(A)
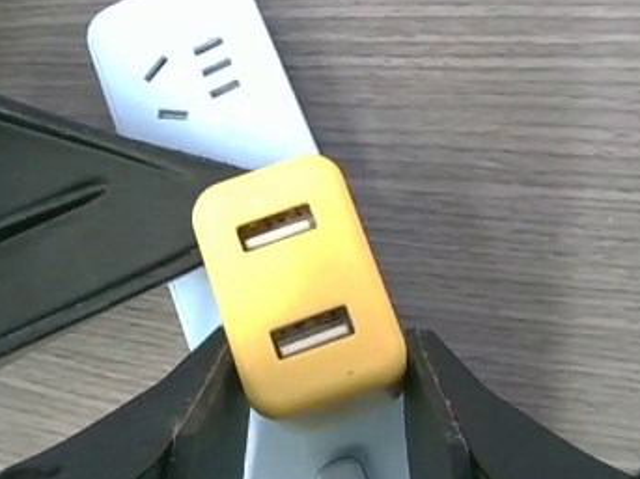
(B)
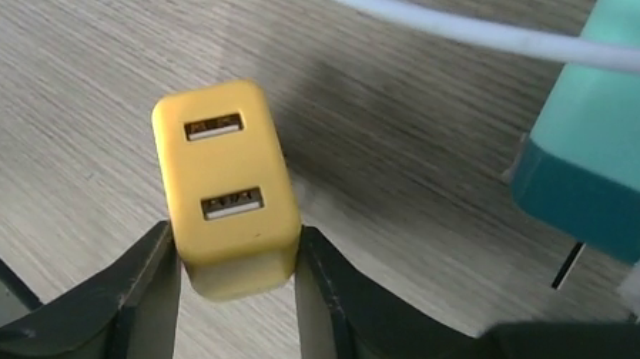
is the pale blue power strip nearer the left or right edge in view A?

left

